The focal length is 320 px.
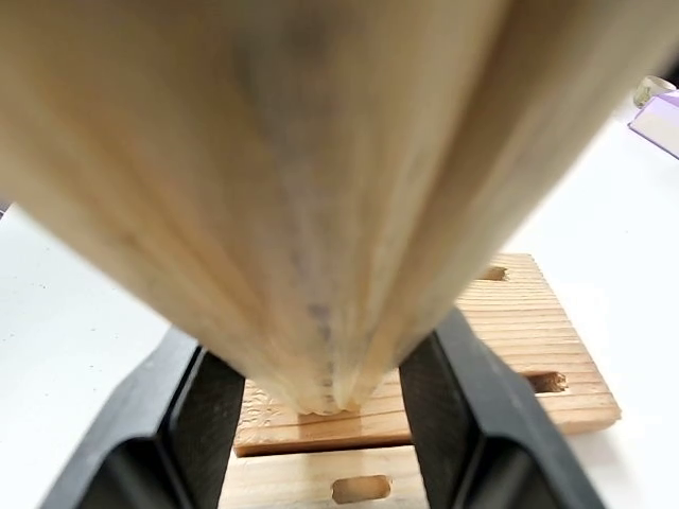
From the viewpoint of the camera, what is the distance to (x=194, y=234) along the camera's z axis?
0.05 metres

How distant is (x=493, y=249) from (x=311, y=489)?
125 mm

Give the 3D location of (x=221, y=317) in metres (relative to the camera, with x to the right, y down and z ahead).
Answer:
(-0.022, 0.009, 0.062)

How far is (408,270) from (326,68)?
33 millimetres

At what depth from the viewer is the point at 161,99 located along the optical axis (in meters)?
0.04

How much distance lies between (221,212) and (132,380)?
41 millimetres

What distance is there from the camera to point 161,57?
0.03 metres

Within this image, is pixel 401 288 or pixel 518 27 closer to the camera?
pixel 518 27

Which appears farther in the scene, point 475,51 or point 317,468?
point 317,468

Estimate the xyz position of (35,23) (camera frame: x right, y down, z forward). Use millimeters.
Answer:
(-31, -26, 32)

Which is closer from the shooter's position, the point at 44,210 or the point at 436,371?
the point at 44,210

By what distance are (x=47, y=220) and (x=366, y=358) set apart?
0.208ft

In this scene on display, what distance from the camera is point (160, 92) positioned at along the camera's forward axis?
0.04 metres

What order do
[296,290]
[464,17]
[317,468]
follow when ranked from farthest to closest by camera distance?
1. [317,468]
2. [296,290]
3. [464,17]

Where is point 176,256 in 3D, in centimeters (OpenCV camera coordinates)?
(-2.4, -0.3, 5.0)

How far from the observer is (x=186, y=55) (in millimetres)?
33

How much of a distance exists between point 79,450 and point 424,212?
68 millimetres

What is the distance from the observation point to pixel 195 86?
0.03 m

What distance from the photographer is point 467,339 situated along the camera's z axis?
6.8 cm

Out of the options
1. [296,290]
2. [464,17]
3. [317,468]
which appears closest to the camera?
[464,17]

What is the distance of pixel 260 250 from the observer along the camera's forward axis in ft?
0.16

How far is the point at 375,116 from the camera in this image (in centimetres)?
3.6

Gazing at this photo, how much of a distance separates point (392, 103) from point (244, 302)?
4.1 cm
